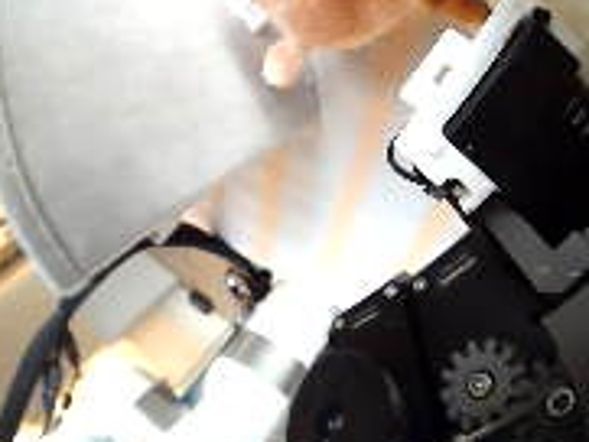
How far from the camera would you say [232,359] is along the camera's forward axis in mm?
259

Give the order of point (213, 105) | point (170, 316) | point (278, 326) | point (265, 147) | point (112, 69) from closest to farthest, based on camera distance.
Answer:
point (112, 69), point (213, 105), point (265, 147), point (278, 326), point (170, 316)

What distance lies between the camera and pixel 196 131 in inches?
3.25

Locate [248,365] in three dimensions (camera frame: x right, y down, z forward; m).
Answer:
(-0.048, 0.156, 0.250)

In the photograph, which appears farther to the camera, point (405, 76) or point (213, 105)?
point (405, 76)

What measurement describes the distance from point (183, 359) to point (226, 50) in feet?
11.318

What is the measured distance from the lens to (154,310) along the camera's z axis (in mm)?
2989

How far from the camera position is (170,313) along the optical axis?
3022 millimetres

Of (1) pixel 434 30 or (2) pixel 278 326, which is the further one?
(2) pixel 278 326

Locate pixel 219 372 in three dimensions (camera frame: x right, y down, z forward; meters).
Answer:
(-0.082, 0.173, 0.258)

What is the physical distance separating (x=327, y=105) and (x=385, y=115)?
0.040m

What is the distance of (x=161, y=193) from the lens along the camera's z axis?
0.242 ft

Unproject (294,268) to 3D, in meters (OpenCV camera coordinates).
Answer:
(0.000, 0.052, 0.274)

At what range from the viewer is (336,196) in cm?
19.1

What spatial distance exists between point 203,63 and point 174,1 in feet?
0.094

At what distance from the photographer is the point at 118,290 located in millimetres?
2971

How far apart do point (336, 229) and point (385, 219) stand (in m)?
0.044

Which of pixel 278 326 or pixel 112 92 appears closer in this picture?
pixel 112 92

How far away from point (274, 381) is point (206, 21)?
0.306 meters

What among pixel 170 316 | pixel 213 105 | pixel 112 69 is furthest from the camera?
pixel 170 316

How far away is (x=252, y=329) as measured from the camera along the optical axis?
0.291m

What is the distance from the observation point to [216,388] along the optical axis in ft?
0.852

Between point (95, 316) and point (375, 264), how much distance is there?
3855 mm
